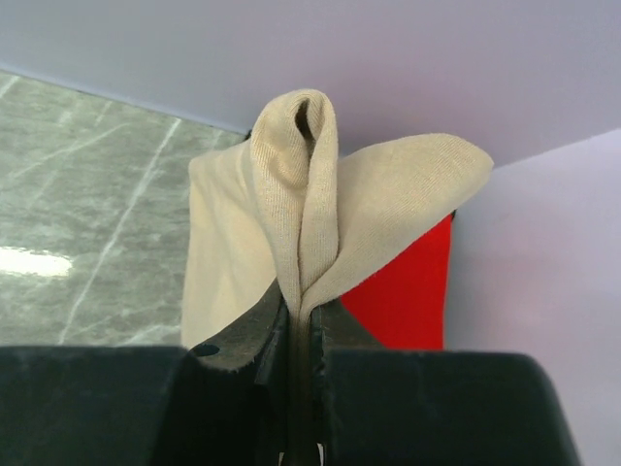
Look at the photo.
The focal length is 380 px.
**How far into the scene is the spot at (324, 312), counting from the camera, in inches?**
3.9 inches from the camera.

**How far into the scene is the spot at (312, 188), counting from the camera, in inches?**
4.5 inches from the camera.

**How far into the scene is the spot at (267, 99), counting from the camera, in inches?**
14.5 inches from the camera.

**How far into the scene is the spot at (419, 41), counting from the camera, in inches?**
10.2 inches from the camera.

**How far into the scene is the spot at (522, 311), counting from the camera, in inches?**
15.3 inches from the camera.

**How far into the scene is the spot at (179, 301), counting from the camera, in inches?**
15.5 inches from the camera.

